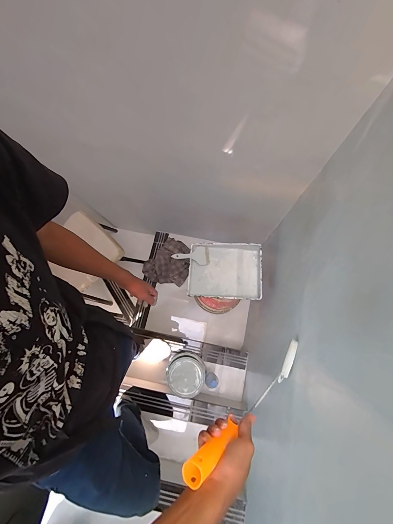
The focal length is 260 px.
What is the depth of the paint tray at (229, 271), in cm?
130.8
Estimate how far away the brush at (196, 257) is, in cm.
133.1
